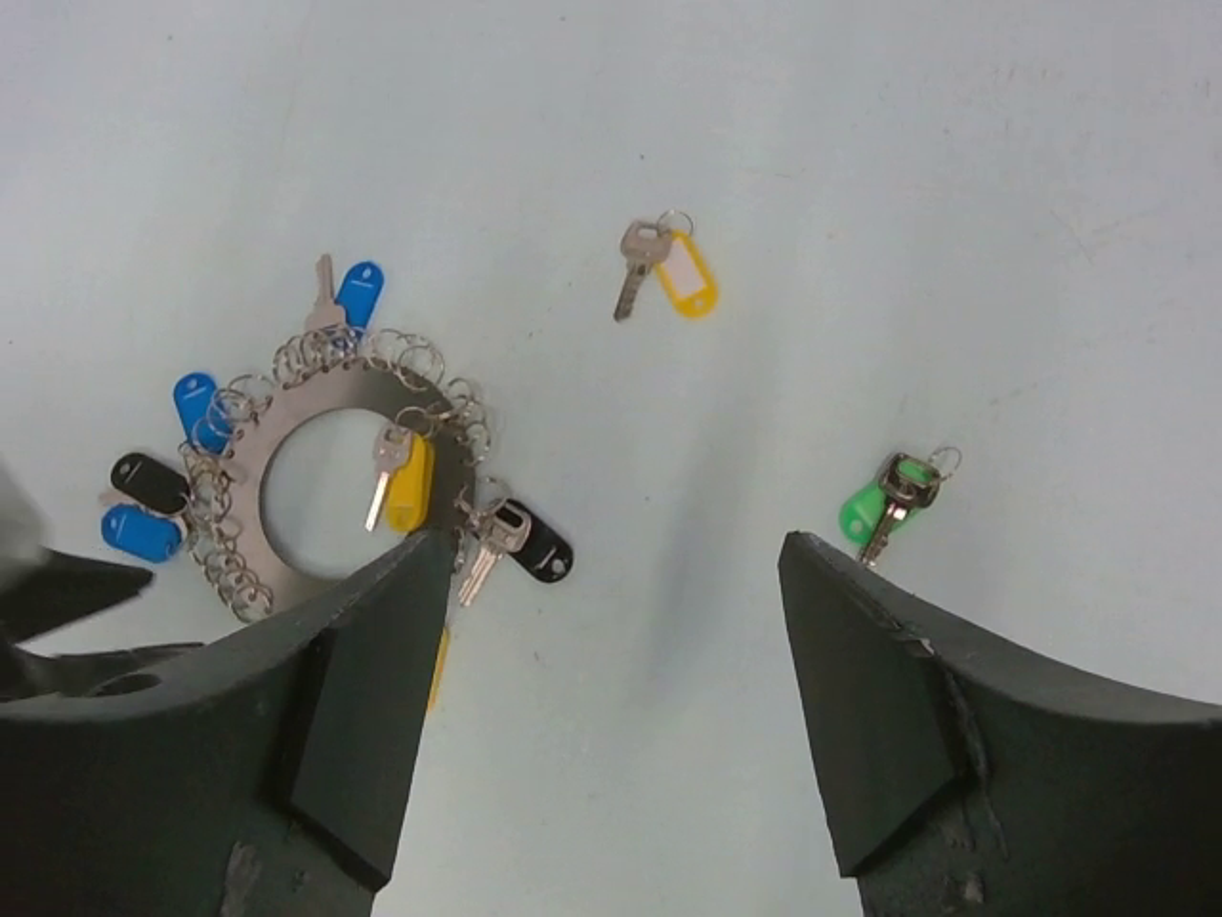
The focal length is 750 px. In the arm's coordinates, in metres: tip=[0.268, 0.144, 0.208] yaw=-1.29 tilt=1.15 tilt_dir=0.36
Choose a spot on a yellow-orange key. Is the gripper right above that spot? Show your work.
Yellow-orange key: pixel (409, 491)
Spot straight below the gripper: (693, 609)
Gap right in the picture ≈ -0.136 m
Gap up in the picture ≈ 0.057 m
Picture right, in the arm's axes = (cos(yaw), sin(yaw)) = (cos(-1.29), sin(-1.29)) = (0.277, -0.961)
Picture up, in the arm's axes = (-sin(yaw), cos(yaw)) = (0.961, 0.277)
Move = gap right × picture right + gap up × picture up = -0.136 × (0.277, -0.961) + 0.057 × (0.961, 0.277) = (0.017, 0.146) m
Target = tip + move = (0.268, 0.144) + (0.017, 0.146) = (0.285, 0.290) m
Length of the move = √(0.017² + 0.146²) = 0.147 m
Lined up (within 0.02 m)? 0.147 ≥ 0.02, so no
